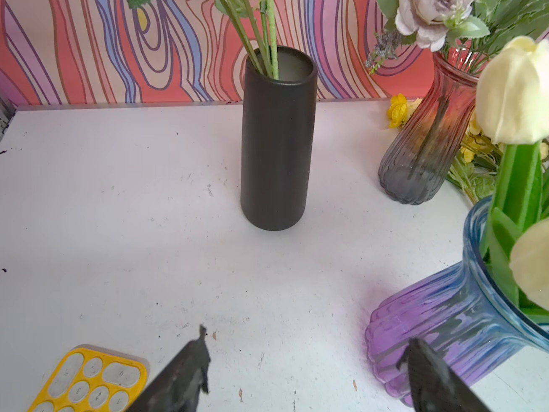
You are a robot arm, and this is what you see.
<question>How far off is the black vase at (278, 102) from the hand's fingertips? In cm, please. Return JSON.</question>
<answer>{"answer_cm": 21.7}</answer>
